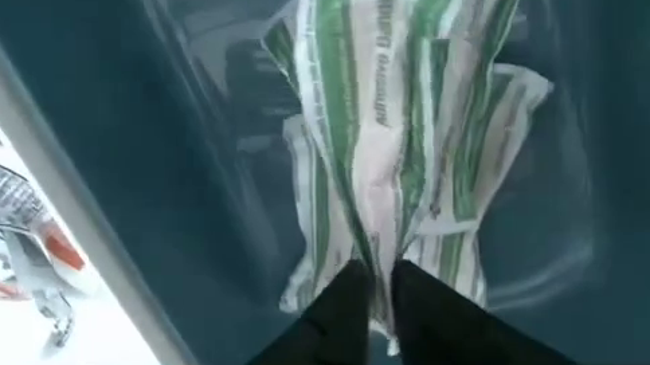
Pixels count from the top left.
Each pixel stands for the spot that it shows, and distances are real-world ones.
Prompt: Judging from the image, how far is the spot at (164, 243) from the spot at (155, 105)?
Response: Roughly 1.5 inches.

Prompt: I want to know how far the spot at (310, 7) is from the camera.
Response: Depth: 3.8 inches.

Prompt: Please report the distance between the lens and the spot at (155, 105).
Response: Roughly 4.8 inches.

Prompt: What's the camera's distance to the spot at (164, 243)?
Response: The depth is 4.6 inches.

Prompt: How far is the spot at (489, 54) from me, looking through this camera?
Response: That's 4.6 inches.

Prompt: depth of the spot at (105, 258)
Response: The camera is 4.0 inches from the spot at (105, 258).

